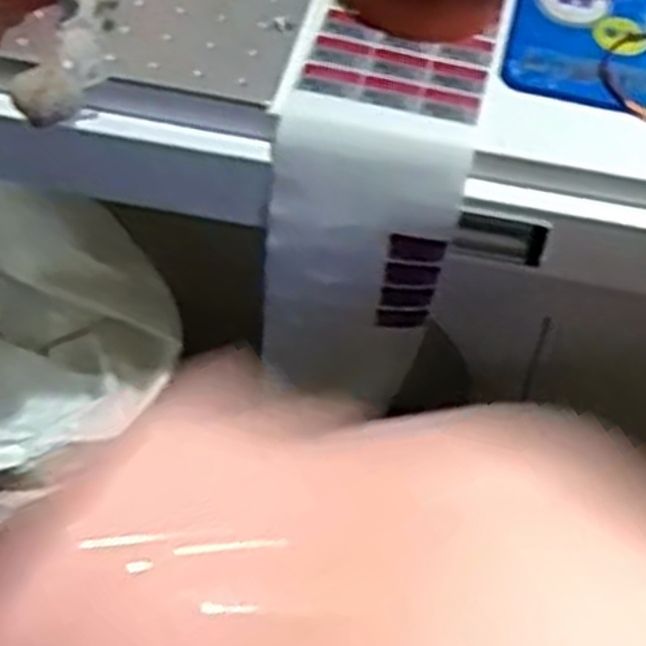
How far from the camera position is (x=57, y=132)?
617 mm

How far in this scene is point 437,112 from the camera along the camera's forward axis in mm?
587

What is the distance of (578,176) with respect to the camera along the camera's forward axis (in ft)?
1.904

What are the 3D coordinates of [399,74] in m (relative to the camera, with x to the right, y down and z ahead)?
(0.043, -0.140, 0.598)

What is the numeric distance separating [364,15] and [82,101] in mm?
169

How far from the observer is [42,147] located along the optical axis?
2.067 ft

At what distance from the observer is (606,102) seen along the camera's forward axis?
597 millimetres

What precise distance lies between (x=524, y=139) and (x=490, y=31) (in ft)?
0.270

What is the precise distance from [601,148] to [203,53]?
22.5 cm

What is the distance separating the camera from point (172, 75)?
0.593 metres

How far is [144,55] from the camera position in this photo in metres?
0.610

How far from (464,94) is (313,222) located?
0.369 feet

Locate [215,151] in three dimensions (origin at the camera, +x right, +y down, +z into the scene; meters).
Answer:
(-0.060, -0.098, 0.619)

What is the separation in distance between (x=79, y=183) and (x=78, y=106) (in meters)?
0.069

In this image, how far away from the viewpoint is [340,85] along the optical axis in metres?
0.587

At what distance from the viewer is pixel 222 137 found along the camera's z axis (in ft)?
2.012

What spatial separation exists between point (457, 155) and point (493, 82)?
0.056 m

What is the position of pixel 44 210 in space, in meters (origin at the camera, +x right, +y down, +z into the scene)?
(-0.241, -0.102, 0.991)
